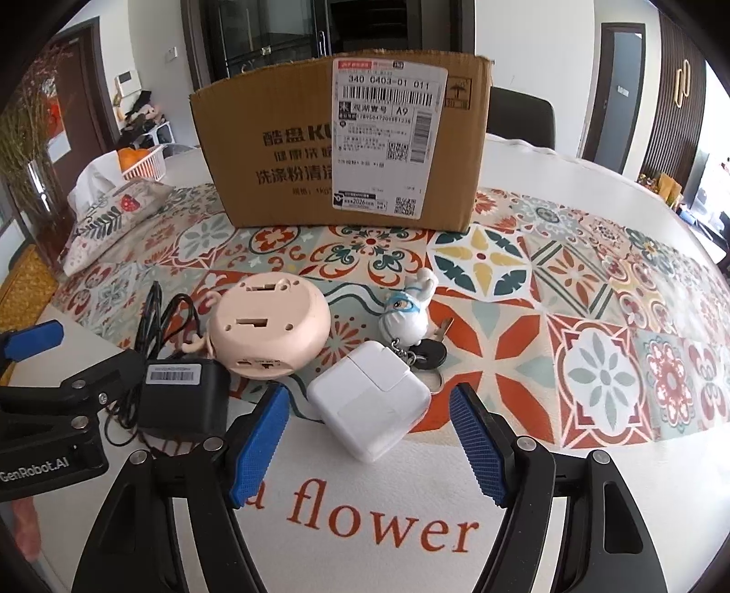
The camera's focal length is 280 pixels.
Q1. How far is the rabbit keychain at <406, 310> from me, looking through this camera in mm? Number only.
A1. 148

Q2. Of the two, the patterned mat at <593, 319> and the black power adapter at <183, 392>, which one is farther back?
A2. patterned mat

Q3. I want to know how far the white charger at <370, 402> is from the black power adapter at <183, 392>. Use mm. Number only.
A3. 96

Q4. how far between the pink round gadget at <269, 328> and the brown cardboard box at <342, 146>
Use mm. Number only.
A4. 141

